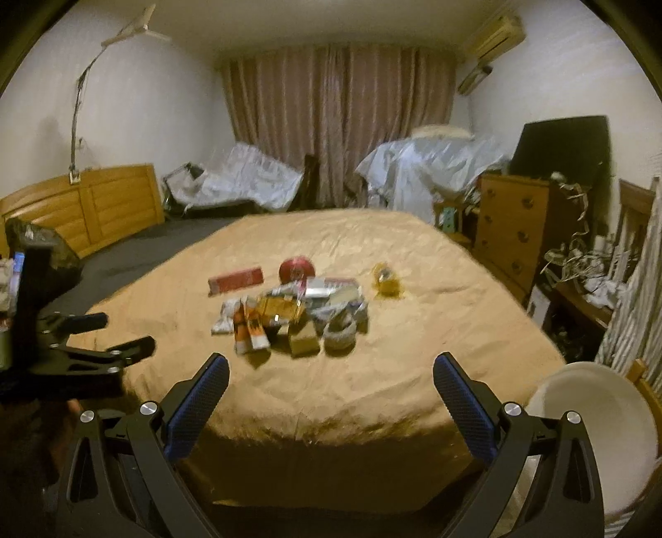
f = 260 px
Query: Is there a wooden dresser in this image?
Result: yes
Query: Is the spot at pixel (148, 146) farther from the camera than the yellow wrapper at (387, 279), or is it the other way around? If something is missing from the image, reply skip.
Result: the spot at pixel (148, 146)
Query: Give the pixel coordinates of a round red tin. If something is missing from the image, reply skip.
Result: (296, 269)
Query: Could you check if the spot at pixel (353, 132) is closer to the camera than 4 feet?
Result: no
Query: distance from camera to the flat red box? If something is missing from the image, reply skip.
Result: ~1.8 feet
